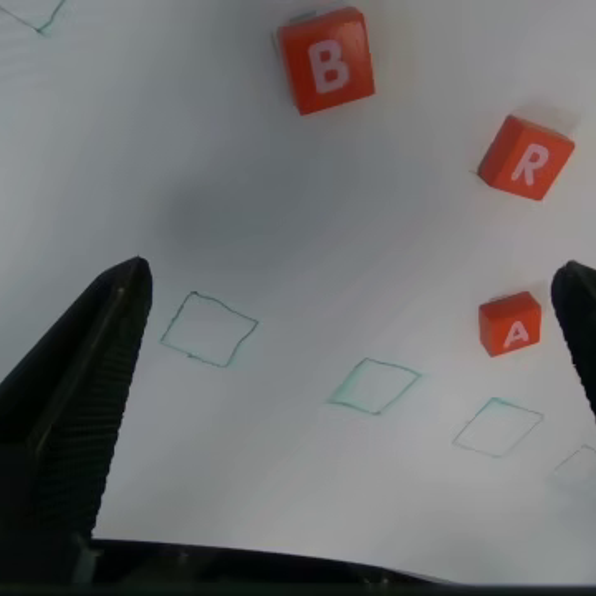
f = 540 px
1. Swinging the camera to the right, is the block at pixel 527,154 lost from view later or earlier than the middle of the current shot?
A. earlier
B. later
B. later
2. After a pan to centre the block at pixel 527,154 that stops halfway, on which side of centre does the block at pixel 527,154 remain, right or left?
A. right
B. left
A. right
